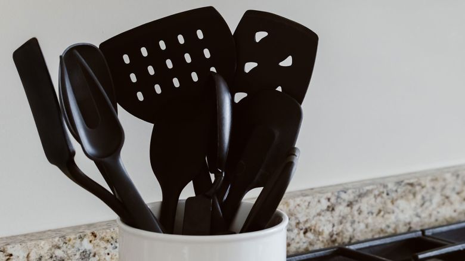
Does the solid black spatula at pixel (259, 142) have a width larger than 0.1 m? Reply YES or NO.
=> NO
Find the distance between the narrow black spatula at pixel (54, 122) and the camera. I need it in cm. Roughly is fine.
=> Approximately 68 cm
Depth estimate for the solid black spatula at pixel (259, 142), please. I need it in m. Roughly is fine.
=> Approximately 0.78 m
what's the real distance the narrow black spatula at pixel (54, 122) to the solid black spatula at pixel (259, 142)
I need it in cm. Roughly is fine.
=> Approximately 20 cm
